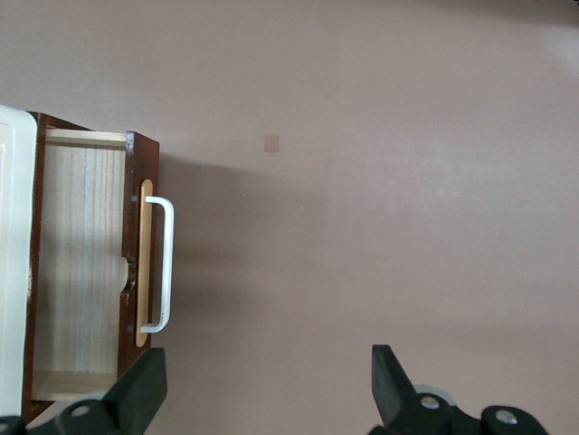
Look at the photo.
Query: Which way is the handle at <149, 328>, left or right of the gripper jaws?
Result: My answer: left.
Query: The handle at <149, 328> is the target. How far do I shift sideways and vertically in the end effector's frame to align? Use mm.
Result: It's 165 millimeters to the left and 125 millimeters down in the gripper's frame.
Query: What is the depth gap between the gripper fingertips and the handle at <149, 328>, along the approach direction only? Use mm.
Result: 259 millimeters from the fingertips.
